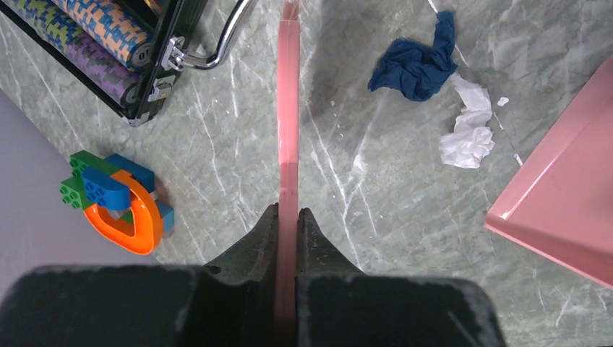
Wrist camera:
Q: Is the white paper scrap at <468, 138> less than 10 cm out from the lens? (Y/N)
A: N
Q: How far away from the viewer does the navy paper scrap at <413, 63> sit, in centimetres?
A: About 22.0 cm.
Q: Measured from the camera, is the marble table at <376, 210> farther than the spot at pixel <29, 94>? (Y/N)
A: N
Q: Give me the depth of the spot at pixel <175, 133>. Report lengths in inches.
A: The spot at pixel <175, 133> sits about 14.0 in away.
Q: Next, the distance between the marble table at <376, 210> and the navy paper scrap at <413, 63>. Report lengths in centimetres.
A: Best guess: 14.2 cm.
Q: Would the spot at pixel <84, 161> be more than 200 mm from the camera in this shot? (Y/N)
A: Y
